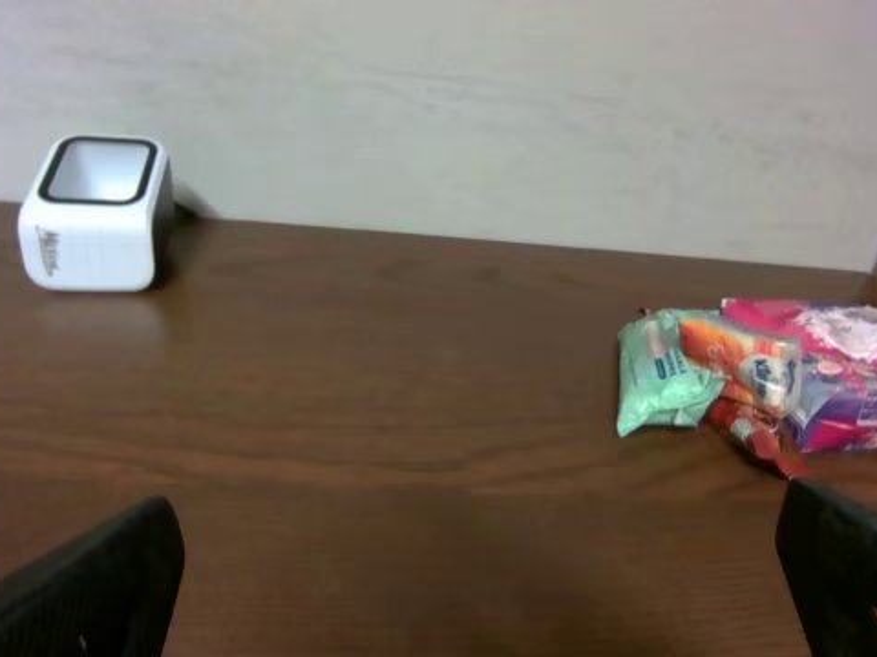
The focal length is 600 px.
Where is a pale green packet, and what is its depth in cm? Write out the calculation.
Pixel: (673, 389)
Edges: (619, 373), (718, 375)
Span in pixels = √((718 - 619)² + (375 - 373)²) = 99 px
Real span ≈ 6.3 cm
Distance from the camera = focal length × real span / span in pixels = 600 × 6.3 / 99 = 38.2 cm
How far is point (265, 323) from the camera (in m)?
0.442
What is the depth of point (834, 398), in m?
0.367
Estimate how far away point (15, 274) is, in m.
0.452
